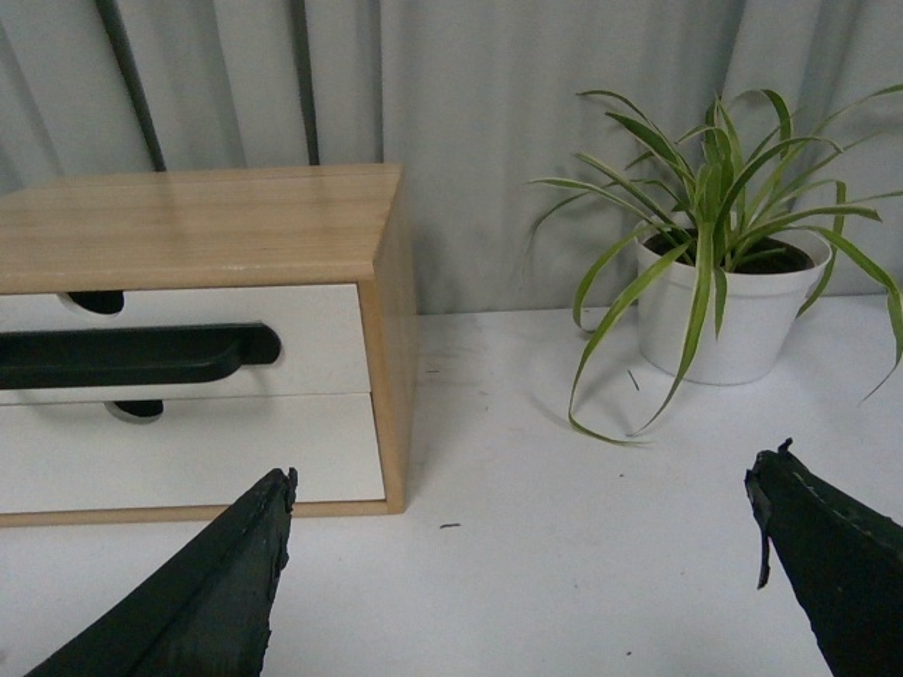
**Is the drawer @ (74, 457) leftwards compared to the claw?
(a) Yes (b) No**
(a)

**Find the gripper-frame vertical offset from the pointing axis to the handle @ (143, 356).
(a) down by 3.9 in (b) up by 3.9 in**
(a)

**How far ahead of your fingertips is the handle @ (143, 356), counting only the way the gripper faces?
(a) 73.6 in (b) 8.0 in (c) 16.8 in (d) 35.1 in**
(b)

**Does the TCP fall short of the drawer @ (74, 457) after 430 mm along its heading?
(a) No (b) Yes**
(a)

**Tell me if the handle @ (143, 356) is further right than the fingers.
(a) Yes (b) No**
(b)

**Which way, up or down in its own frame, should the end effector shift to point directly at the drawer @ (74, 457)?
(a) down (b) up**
(a)

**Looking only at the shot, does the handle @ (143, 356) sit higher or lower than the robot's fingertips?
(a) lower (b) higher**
(b)

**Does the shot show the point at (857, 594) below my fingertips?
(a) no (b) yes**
(b)

